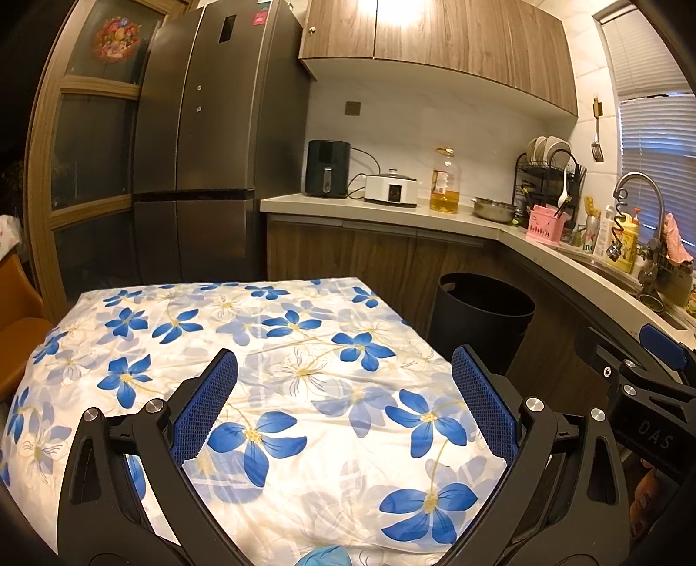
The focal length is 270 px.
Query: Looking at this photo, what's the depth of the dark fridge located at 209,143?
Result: 0.841 meters
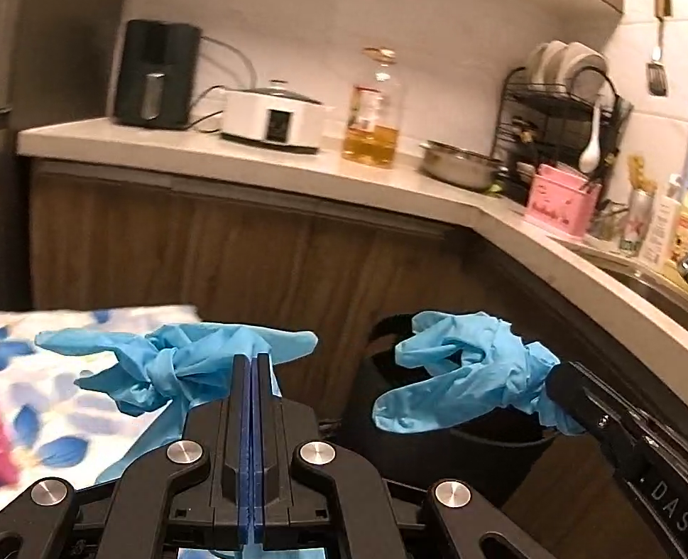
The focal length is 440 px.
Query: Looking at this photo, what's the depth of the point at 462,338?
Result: 0.212 meters
